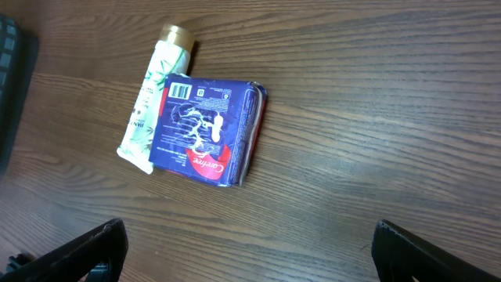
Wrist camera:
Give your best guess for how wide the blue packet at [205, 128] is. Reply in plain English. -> 125 millimetres
